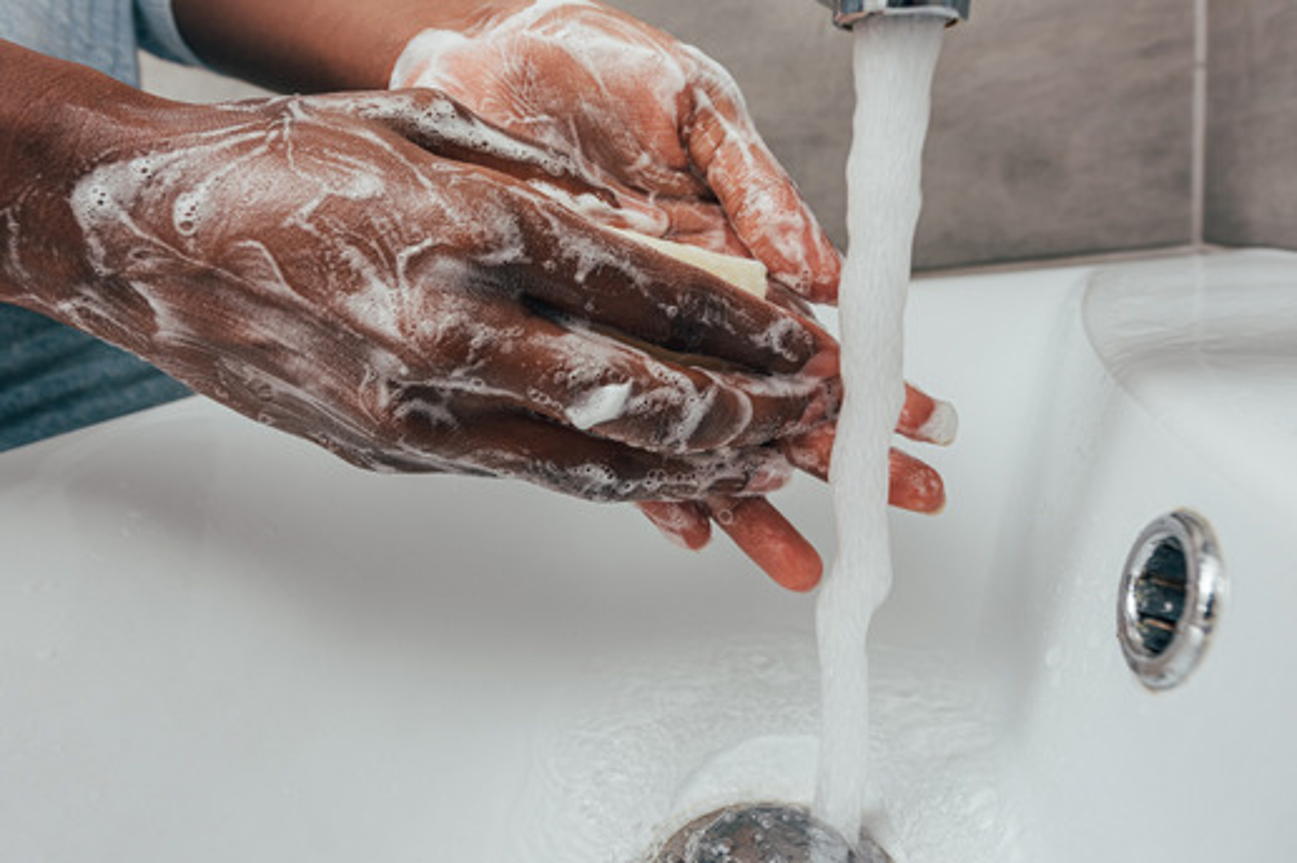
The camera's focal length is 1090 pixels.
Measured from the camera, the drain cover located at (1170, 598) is 0.177 meters away.
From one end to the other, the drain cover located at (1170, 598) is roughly 0.029 meters.
